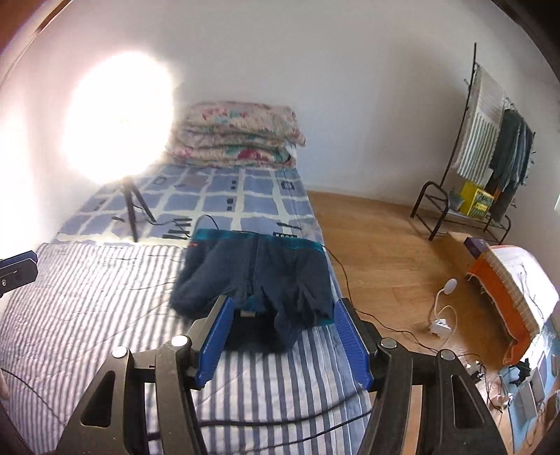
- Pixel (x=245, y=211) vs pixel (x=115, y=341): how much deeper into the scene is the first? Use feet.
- 1.4 feet.
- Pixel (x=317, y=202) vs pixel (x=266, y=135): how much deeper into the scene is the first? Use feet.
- 1.9 feet.
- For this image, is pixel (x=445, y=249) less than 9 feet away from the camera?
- Yes.
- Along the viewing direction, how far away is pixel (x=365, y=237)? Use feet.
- 4.0 feet.
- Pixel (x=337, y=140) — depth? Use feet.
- 4.6 feet.
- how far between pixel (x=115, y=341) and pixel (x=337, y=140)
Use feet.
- 5.3 feet.
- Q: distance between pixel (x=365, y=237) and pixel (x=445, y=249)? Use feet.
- 2.3 feet.
